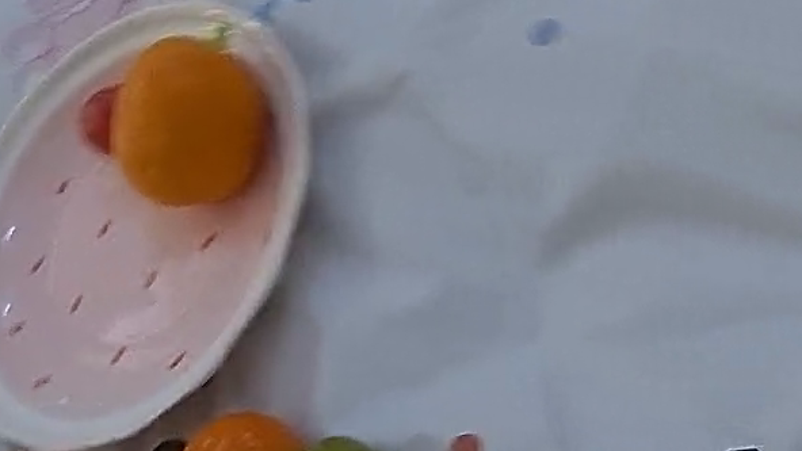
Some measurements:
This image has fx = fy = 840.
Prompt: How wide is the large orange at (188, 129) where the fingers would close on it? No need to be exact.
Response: approx. 58 millimeters

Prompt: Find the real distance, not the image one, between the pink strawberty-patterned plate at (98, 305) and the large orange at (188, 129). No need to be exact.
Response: approx. 99 millimeters

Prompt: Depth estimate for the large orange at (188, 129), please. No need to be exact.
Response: approx. 289 millimeters

